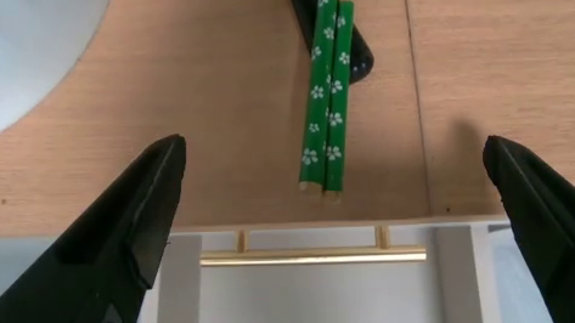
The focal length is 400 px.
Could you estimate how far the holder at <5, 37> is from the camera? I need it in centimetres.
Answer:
15.6 cm
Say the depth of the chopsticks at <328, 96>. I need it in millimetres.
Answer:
142 mm
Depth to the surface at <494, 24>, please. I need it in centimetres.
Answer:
15.0 cm
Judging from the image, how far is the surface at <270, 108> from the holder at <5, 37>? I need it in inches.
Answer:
4.1 in
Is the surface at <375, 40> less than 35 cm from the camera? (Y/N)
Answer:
Y
